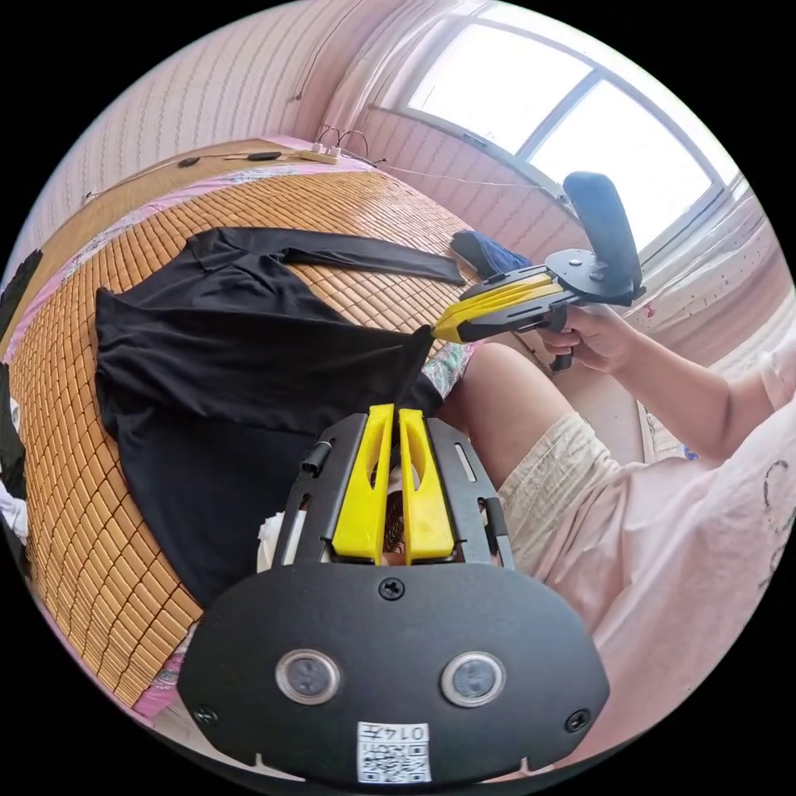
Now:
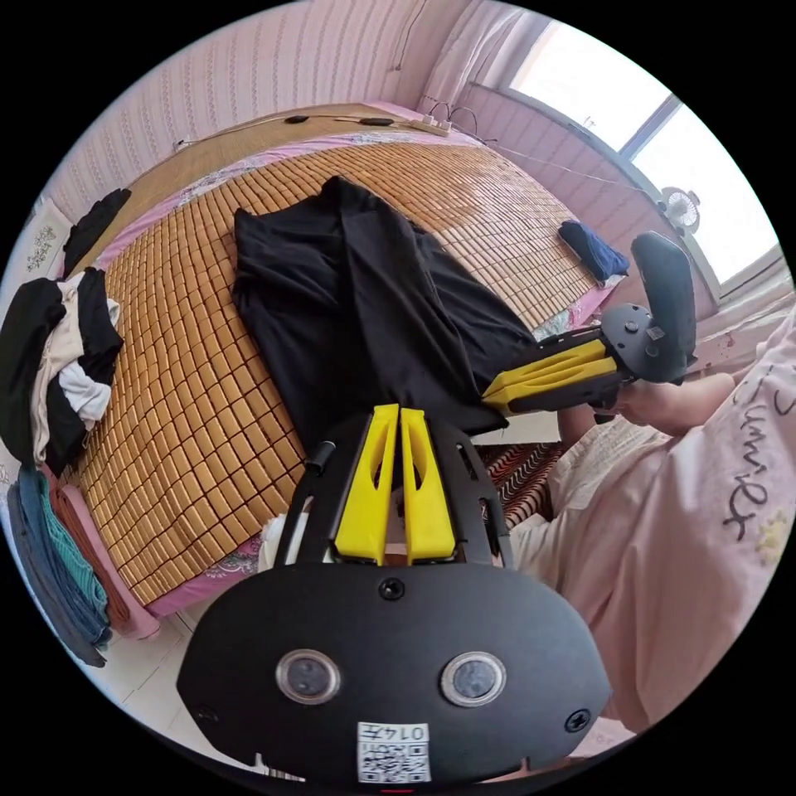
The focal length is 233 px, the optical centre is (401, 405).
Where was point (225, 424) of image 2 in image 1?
[108, 545]
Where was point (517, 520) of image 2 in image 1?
hidden
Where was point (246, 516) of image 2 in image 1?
[156, 637]
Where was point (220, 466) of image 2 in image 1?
[117, 588]
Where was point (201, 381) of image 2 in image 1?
[80, 497]
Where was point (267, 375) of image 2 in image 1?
[127, 488]
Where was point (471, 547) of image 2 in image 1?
on the gripper
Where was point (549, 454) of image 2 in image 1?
hidden
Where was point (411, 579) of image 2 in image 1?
on the gripper
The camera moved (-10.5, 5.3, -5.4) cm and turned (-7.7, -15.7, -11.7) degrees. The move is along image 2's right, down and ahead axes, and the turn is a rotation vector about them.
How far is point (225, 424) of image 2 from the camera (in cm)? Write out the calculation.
Match in image 1: (108, 545)
Lens distortion: too large to triangulate
Estimated depth ≈ 27.0 cm
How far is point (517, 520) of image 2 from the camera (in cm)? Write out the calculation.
Match in image 1: hidden, so can't triangulate
Estimated depth ≈ 33.9 cm
